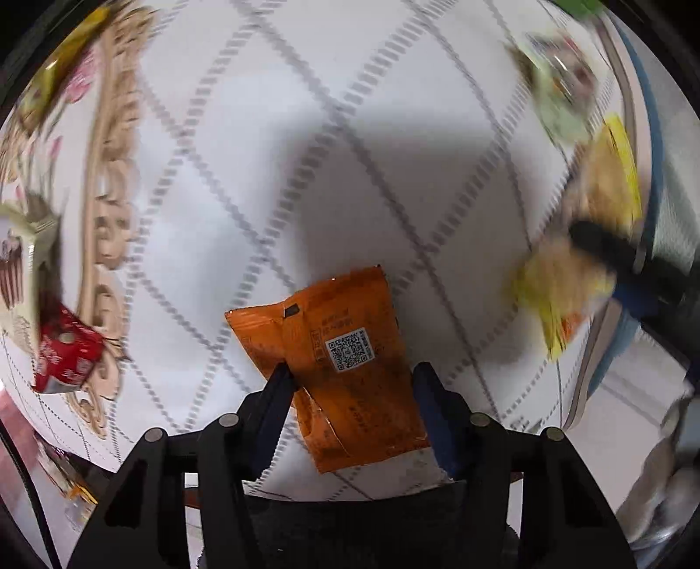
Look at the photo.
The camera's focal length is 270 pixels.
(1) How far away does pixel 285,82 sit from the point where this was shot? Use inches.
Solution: The z-distance from the camera to pixel 285,82 is 3.1 inches.
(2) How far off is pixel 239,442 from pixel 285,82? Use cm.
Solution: A straight line from pixel 285,82 to pixel 239,442 would be 13.1 centimetres long.
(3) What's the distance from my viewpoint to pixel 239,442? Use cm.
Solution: Along the camera's viewing axis, pixel 239,442 is 6.7 centimetres out.
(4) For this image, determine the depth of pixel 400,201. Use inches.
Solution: The range from the camera to pixel 400,201 is 4.0 inches.
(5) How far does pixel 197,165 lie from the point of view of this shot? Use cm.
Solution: Pixel 197,165 is at a depth of 8.6 centimetres.
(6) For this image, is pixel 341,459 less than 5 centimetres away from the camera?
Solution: No
